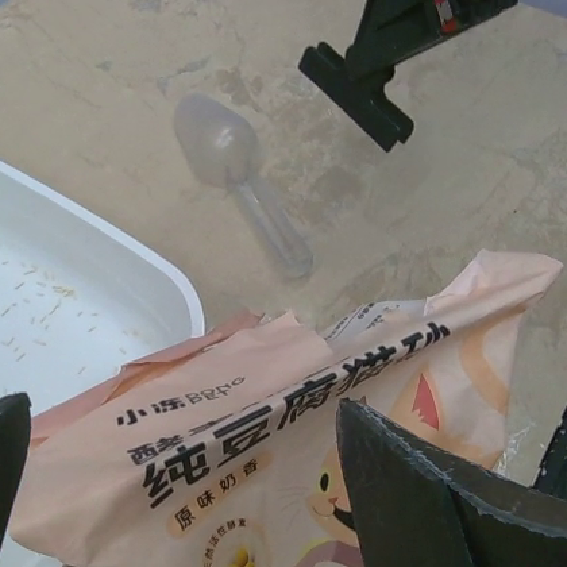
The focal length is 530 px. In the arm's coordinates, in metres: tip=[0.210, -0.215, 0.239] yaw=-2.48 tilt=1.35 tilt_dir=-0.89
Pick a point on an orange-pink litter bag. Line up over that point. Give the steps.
Orange-pink litter bag: at (189, 477)
Where the gripper would land: (201, 464)
Offset right in the image ≈ -0.006 m
Offset up in the image ≈ -0.003 m
Image right, in the arm's axes = (cos(yaw), sin(yaw)) = (cos(-2.48), sin(-2.48)) = (-0.789, -0.614)
Image up, in the arm's axes = (-sin(yaw), cos(yaw)) = (0.614, -0.789)
Move = offset right × image right + offset up × image up = -0.006 × (-0.789, -0.614) + (-0.003) × (0.614, -0.789) = (0.003, 0.006) m
New position = tip + move = (0.210, -0.215) + (0.003, 0.006) = (0.213, -0.209) m
Distance to move = √(0.003² + 0.006²) = 0.007 m
Already lined up (within 0.02 m)? 0.007 < 0.02, so yes
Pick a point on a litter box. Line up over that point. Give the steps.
Litter box: at (8, 288)
Where the gripper would land: (201, 464)
Offset right in the image ≈ -0.173 m
Offset up in the image ≈ 0.184 m
Image right, in the arm's axes = (cos(yaw), sin(yaw)) = (cos(-2.48), sin(-2.48)) = (-0.789, -0.614)
Image up, in the arm's axes = (-sin(yaw), cos(yaw)) = (0.614, -0.789)
Move = offset right × image right + offset up × image up = -0.173 × (-0.789, -0.614) + 0.184 × (0.614, -0.789) = (0.249, -0.039) m
New position = tip + move = (0.210, -0.215) + (0.249, -0.039) = (0.459, -0.254) m
Distance to move = √(0.249² + (-0.039)²) = 0.252 m
Already lined up (within 0.02 m)? 0.252 ≥ 0.02, so no
